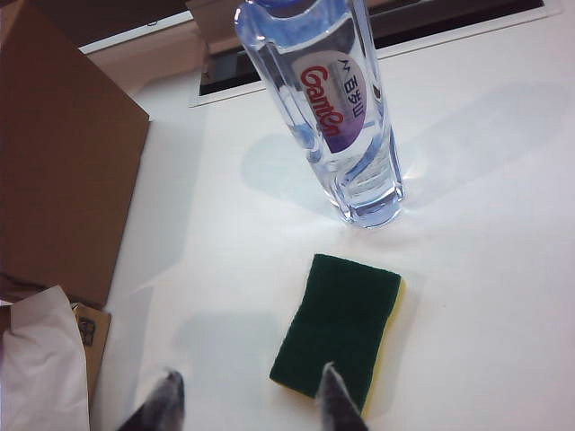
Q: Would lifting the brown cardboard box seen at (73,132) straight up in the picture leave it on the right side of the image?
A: no
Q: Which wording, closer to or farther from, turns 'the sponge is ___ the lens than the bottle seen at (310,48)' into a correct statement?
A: farther from
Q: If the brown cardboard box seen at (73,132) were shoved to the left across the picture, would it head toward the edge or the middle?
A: the edge
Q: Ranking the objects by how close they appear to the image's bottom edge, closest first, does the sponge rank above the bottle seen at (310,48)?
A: yes
